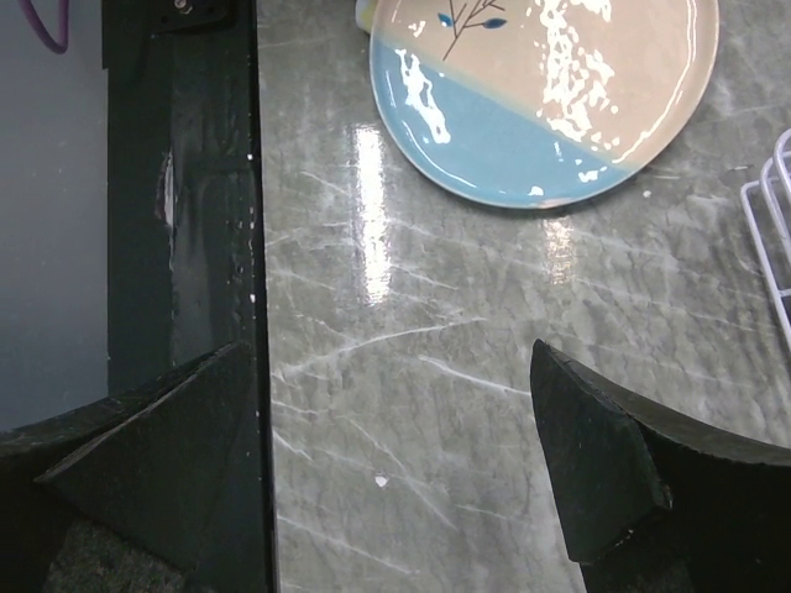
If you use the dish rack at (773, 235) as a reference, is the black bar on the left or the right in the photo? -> left
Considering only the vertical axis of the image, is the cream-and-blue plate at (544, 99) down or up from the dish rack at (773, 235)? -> up
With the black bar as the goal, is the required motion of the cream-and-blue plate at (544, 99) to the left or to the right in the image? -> left
